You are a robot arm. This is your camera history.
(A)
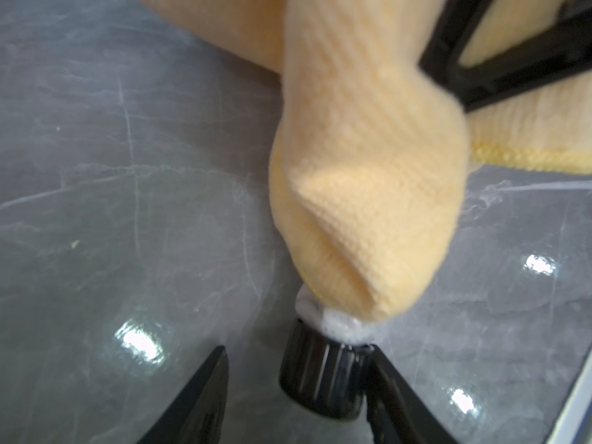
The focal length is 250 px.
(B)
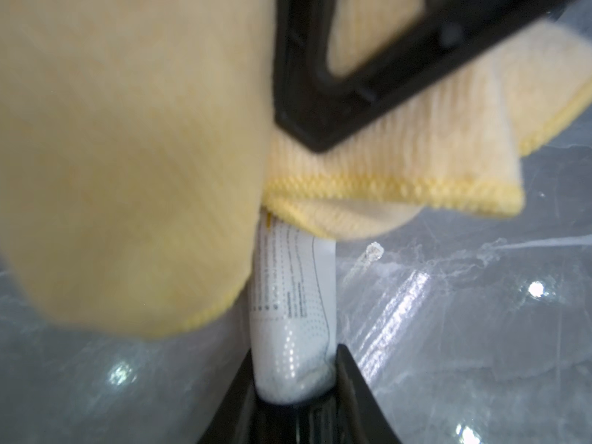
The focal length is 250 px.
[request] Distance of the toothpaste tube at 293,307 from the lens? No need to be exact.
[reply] 8 cm.
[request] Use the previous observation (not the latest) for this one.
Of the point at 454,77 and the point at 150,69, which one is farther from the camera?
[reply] The point at 150,69.
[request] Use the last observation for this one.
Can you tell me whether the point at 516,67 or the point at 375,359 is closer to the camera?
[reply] The point at 516,67.
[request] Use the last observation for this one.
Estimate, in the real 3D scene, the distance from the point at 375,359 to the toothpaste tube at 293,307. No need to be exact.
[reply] 5 cm.
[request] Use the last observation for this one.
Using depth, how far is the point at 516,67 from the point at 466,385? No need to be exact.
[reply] 12 cm.
